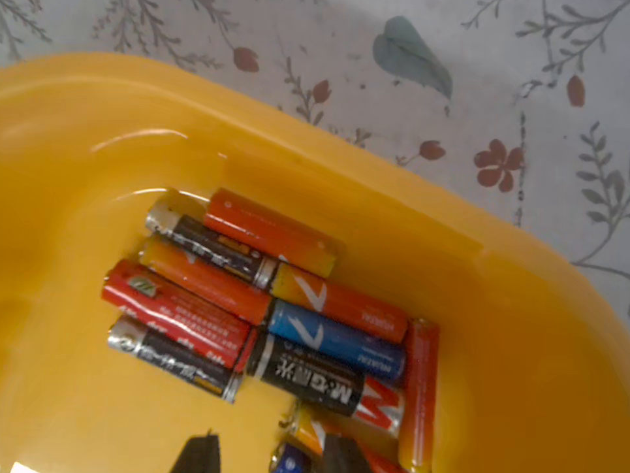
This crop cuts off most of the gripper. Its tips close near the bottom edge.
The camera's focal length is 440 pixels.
Question: Relative to my gripper, is the red battery seen at <198, 325> on the left or the right?
[A] left [B] right
Answer: [A]

Question: Tool tip moves 10 centimeters along its heading. Still short of the red battery seen at <198, 325> afterwards?
[A] No [B] Yes
Answer: [A]

Question: how far till the fingertips are even with the blue battery seen at <368, 352>
[A] 4.2 centimeters [B] 2.7 centimeters
Answer: [A]

